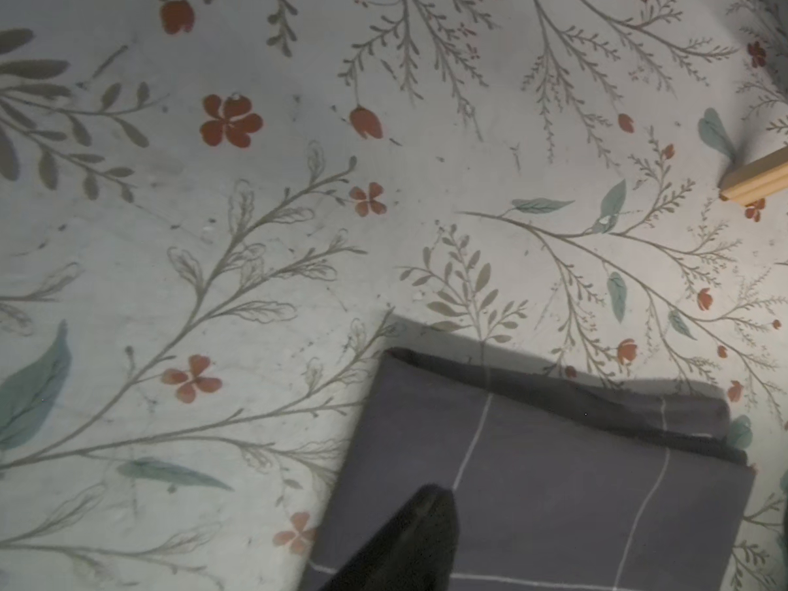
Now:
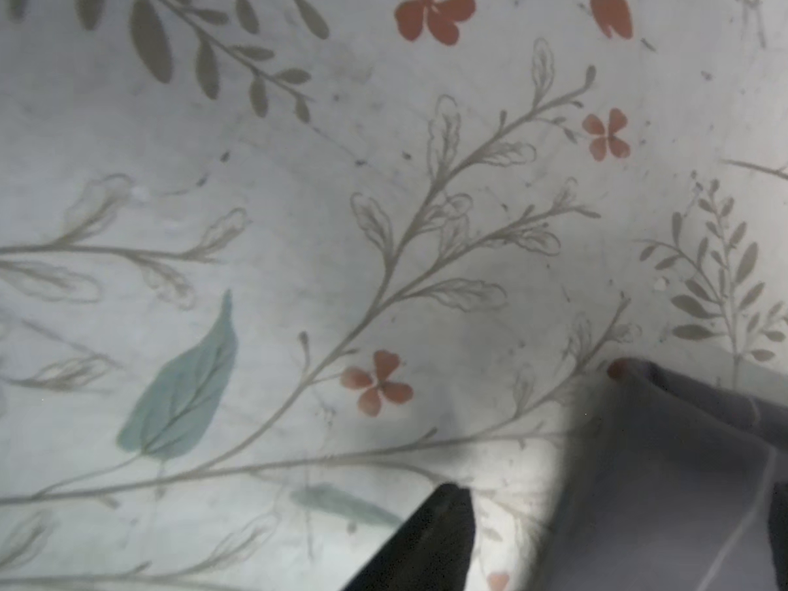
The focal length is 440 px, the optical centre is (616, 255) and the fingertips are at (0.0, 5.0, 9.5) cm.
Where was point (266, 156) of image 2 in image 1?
[97, 226]
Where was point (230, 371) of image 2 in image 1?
[64, 379]
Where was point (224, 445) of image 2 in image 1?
[58, 434]
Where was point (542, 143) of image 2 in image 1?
[318, 207]
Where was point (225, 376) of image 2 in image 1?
[60, 383]
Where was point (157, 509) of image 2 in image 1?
out of view
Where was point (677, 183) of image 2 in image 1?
[424, 228]
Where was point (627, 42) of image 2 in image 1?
[379, 141]
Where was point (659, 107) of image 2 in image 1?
[406, 180]
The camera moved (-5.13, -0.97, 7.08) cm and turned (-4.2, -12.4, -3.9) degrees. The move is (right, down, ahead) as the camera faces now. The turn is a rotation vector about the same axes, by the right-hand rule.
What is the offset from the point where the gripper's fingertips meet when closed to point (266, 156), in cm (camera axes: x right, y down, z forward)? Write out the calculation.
In image 1: (97, 226)
Lens distortion: small, but non-square pixels can throw off triangulation
Depth ~ 9.0 cm
Right of the camera = (x - centre x) * depth / focal length = (266 - 616) * 9.0 / 440 = -7.2 cm
Down from the camera = (y - centre y) * depth / focal length = (156 - 255) * 9.0 / 440 = -2.0 cm
From the fingertips = (right, down, depth) - fingertips = (-7.2, -2.0, 9.0) - (0.0, 5.0, 9.5) = (-7.2, -7.0, -0.5) cm
Would the fingertips close on that exact spot? no
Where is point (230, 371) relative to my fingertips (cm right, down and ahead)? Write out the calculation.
In image 1: (64, 379)
Lens distortion: small
Without the rotation = (64, 379) rotated by (4.2, 12.4, 3.9) degrees = (260, 297)
Shift in y = 297 - 371 = -74 px
Pixels from centre = 297 - 255 = 42 px
Depth = (focal length * move down - pixels from centre * move ahead) / shift = (440 * (-0.97) - 42 * 7.08) / (-74) = (-426.8 - 297.36) / (-74) = -724.16 / (-74) = 9.8 cm
Right of the camera ~ -8.6 cm
Down from the camera ~ 2.4 cm
From the fingertips = (right, down, depth) - fingertips = (-8.6, 2.4, 9.8) - (0.0, 5.0, 9.5) = (-8.6, -2.6, 0.3) cm
Would the fingertips close on that exact spot? no
